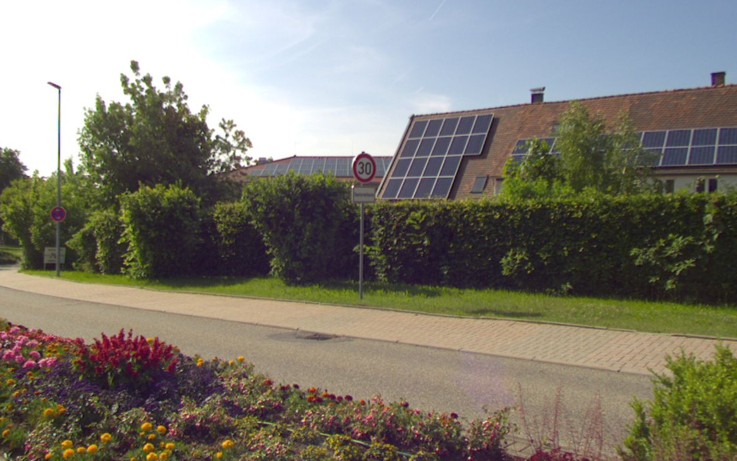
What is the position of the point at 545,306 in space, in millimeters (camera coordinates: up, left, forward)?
(-1402, -3334, 12609)

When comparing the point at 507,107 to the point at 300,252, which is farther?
the point at 507,107

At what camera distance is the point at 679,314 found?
37.6 ft

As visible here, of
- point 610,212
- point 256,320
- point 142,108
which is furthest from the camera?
point 142,108

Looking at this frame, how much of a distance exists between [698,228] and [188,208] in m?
13.6

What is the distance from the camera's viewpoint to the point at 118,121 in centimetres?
2474

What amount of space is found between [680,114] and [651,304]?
23.0 meters

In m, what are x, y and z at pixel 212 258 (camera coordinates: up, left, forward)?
(-0.90, 5.28, 20.87)

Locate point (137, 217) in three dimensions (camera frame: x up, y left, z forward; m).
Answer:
(0.39, 7.23, 19.08)

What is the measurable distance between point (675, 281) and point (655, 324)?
11.2 ft

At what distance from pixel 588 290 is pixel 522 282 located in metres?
1.42

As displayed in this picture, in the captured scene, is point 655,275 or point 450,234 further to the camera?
point 450,234

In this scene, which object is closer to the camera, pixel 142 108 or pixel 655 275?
pixel 655 275

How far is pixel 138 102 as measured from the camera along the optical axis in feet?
83.7

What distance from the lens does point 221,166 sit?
2418cm

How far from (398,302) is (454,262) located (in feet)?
12.5

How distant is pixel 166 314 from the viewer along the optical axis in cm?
1302

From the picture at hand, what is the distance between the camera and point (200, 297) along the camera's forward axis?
15556 millimetres

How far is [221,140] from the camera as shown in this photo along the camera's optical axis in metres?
27.9

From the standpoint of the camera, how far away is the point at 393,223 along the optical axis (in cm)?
1708

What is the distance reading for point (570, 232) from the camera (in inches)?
570

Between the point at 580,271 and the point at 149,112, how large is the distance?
1779cm

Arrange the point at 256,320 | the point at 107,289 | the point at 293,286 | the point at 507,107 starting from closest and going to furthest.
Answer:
1. the point at 256,320
2. the point at 293,286
3. the point at 107,289
4. the point at 507,107
